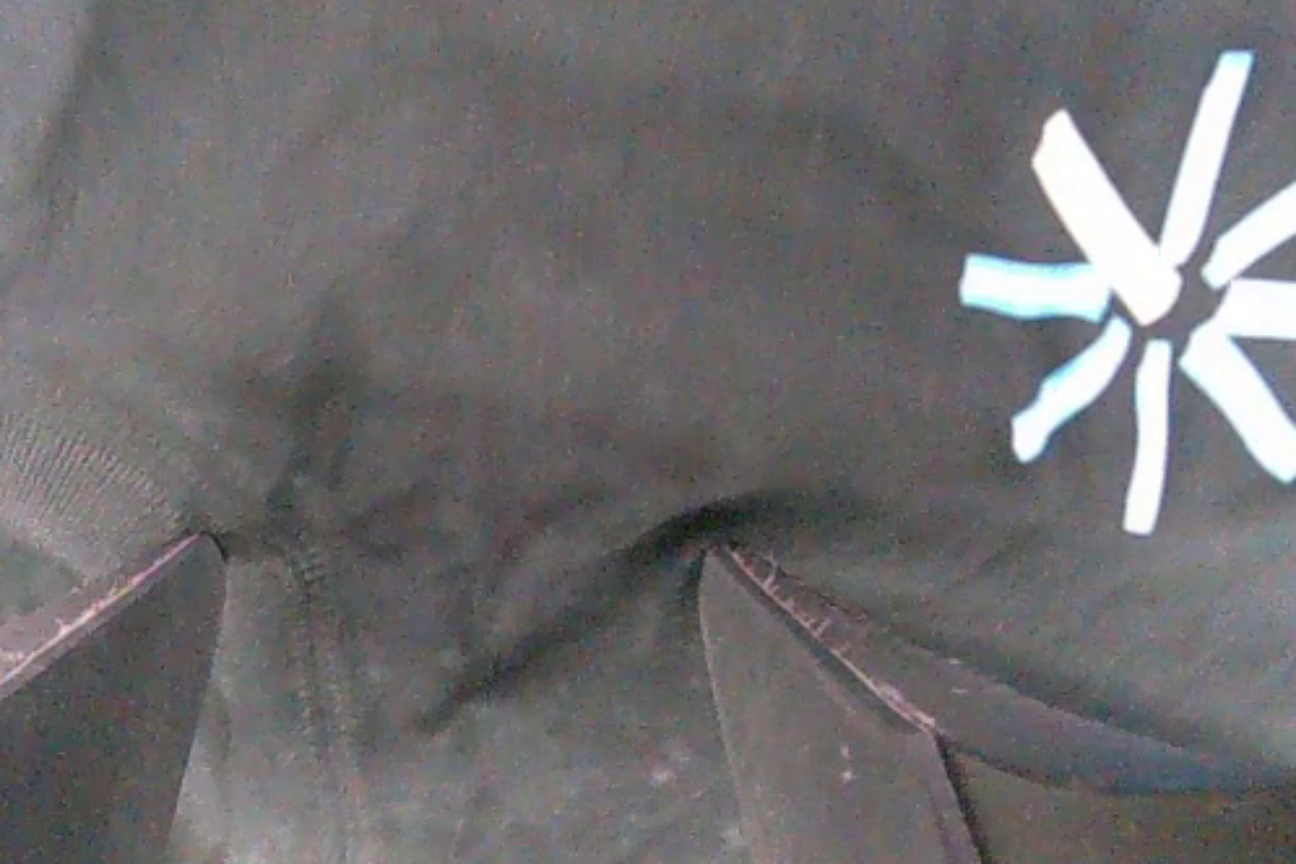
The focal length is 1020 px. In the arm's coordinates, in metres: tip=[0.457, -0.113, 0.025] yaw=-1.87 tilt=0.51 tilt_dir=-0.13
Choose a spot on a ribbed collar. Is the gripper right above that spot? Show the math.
Ribbed collar: pixel (19, 469)
Spot straight below the gripper: (467, 553)
Error right in the image ≈ -0.067 m
Error up in the image ≈ 0.011 m
Image right, in the arm's axes = (cos(yaw), sin(yaw)) = (cos(-1.87), sin(-1.87)) = (-0.295, -0.956)
Image up, in the arm's axes = (-sin(yaw), cos(yaw)) = (0.956, -0.295)
Move = error right × image right + error up × image up = -0.067 × (-0.295, -0.956) + 0.011 × (0.956, -0.295) = (0.030, 0.061) m
New position = tip + move = (0.457, -0.113) + (0.030, 0.061) = (0.487, -0.052) m
Length of the move = √(0.030² + 0.061²) = 0.068 m
Lined up (within 0.02 m)? 0.068 ≥ 0.02, so no
